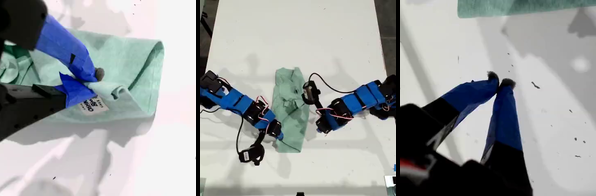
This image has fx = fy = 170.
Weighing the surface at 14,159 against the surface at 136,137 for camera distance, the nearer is the surface at 136,137.
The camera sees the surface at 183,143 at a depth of 4.8 in.
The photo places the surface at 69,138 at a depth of 6.1 in.
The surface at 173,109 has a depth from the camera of 5.1 in.
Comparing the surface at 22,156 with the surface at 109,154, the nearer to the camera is the surface at 109,154.
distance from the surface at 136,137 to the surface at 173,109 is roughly 1.5 in
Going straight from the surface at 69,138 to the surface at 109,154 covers 1.5 in.
